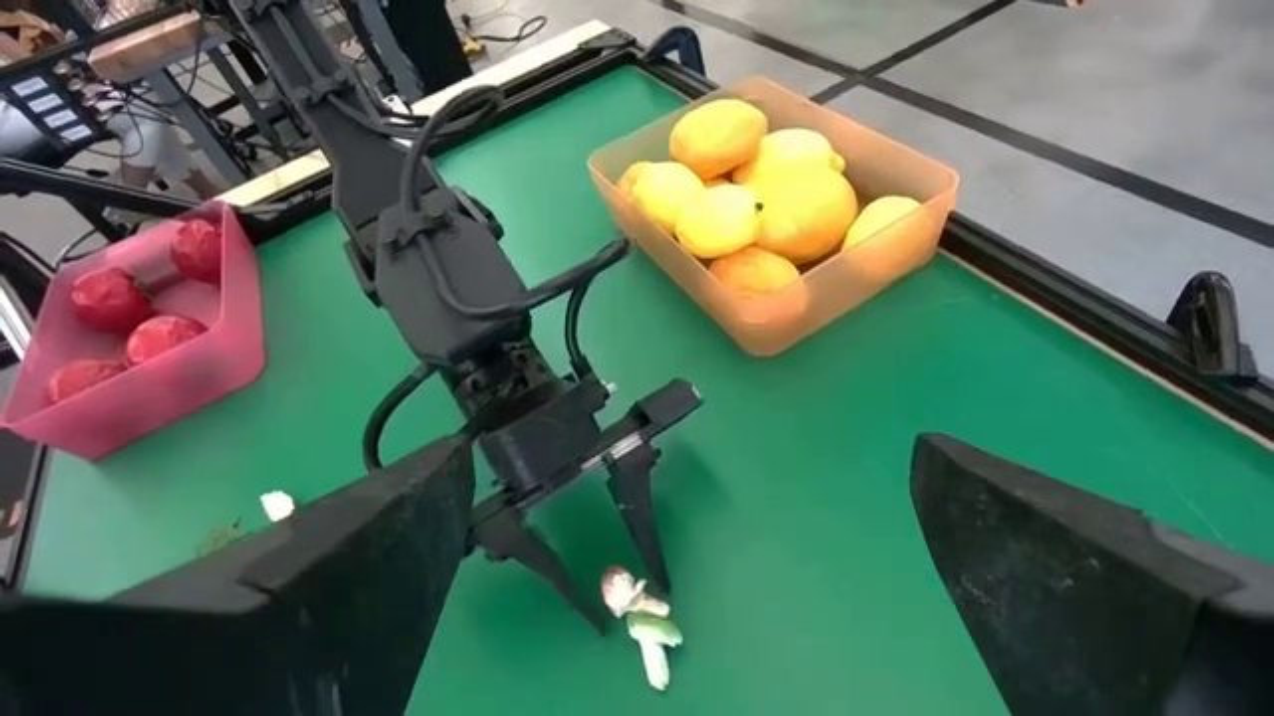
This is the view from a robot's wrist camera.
- Order the round red toy fruit @ (196, 245) and the red basket by distance to the camera: which is closest?
- The nearer one is the red basket.
- What width must the gripper clear to close on the round red toy fruit @ (196, 245)? (in meters)
- 0.049 metres
